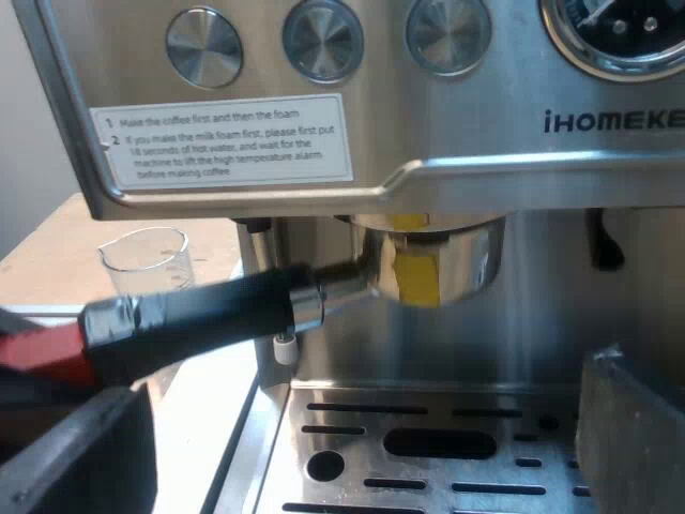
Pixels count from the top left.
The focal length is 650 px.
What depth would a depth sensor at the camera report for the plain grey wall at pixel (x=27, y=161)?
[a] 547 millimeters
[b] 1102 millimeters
b
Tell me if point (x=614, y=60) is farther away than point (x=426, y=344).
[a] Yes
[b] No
b
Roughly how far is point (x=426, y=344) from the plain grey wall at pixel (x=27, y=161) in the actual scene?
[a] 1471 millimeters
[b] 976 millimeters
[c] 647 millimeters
b
